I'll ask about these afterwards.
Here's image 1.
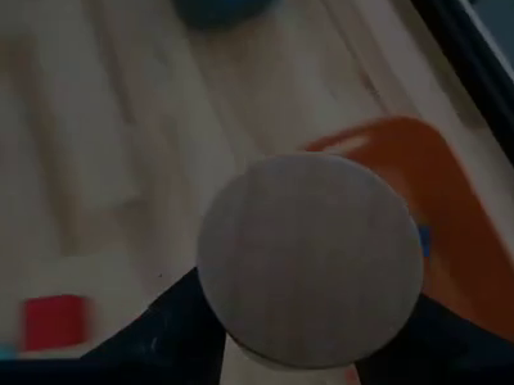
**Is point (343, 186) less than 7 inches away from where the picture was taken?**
yes

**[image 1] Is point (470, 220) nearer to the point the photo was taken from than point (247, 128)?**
yes

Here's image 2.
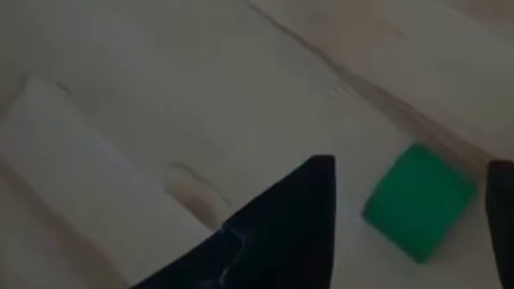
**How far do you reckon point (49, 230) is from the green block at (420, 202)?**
7.1 inches

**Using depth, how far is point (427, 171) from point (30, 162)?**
7.8 inches

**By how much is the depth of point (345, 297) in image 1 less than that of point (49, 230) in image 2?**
9.2 inches

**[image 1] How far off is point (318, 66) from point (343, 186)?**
10.8 inches

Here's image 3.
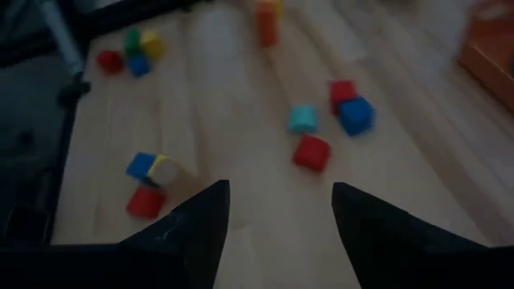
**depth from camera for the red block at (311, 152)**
11.4 inches

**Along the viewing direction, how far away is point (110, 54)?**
17.8 inches

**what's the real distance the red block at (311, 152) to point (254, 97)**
5.2 inches

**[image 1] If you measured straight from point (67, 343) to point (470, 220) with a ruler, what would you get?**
9.6 inches

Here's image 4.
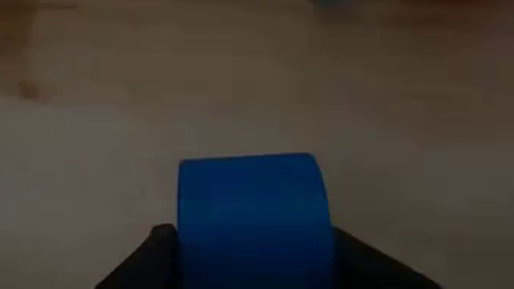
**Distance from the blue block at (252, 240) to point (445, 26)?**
3.6 inches

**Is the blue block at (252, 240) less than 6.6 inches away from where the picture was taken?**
yes

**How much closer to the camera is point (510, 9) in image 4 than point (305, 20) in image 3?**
12.0 inches

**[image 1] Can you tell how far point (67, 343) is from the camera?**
9.5 inches

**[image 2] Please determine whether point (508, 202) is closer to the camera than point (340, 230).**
yes

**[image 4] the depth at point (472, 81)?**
5.5 inches

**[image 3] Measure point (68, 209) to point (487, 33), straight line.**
22.9 inches

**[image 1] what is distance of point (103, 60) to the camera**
13.1 inches

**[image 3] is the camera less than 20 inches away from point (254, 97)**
yes

